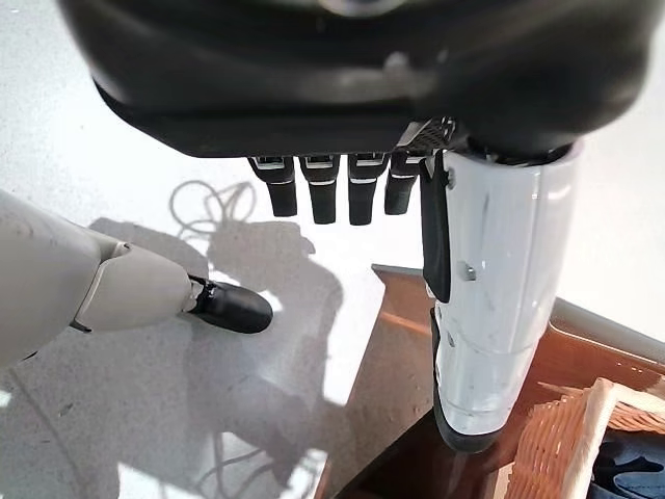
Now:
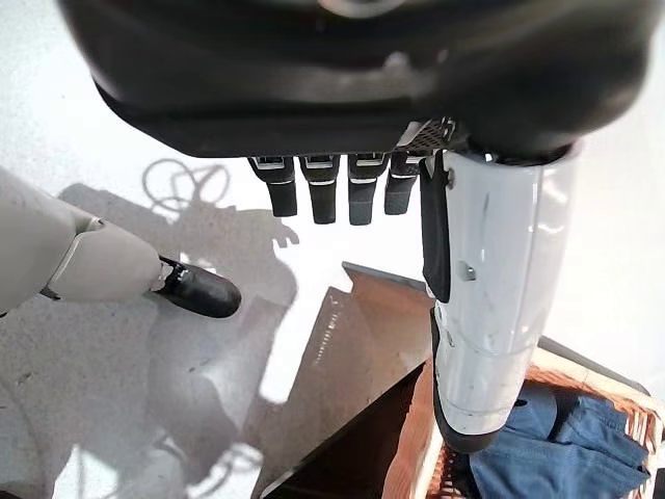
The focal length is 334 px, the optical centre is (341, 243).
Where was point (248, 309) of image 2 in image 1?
[281, 321]
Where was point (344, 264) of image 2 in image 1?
[374, 266]
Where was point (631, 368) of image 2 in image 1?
out of view
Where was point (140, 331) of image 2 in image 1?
[176, 352]
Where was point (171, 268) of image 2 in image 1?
[202, 286]
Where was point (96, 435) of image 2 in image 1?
[140, 463]
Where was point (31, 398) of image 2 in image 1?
[75, 430]
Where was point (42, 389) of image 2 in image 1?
[84, 419]
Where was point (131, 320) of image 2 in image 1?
[166, 342]
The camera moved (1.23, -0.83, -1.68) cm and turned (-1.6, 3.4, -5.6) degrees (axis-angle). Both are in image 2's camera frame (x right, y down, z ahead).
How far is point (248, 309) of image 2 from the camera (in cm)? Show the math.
Same point in image 1: (281, 321)
Lens distortion: small
With the camera's turn undone = (281, 321) rotated by (1.6, -3.4, 5.6) degrees = (254, 305)
Shift in x = 254 − 248 = 6 px, too small to triangulate
Estimated depth ≈ 46.6 cm
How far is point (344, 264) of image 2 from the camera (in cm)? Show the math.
Same point in image 1: (374, 266)
Lens distortion: small
With the camera's turn undone = (374, 266) rotated by (1.6, -3.4, 5.6) degrees = (352, 259)
Shift in x = 352 − 344 = 8 px, too small to triangulate
Estimated depth ≈ 52.2 cm
